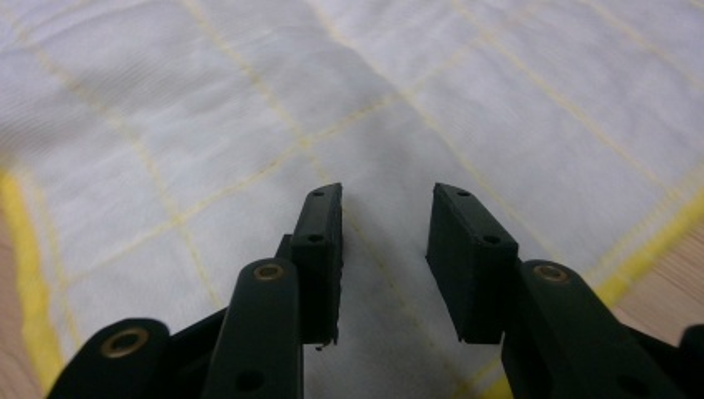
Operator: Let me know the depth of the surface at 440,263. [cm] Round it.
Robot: Its depth is about 9cm.
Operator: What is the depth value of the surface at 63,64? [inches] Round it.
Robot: 7in, roughly.
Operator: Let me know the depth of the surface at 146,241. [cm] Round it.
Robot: 13cm from the camera.
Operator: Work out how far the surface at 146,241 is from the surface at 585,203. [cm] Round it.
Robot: Best guess: 16cm.
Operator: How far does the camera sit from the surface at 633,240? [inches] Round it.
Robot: 5in.
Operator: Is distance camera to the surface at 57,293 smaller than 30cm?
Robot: yes
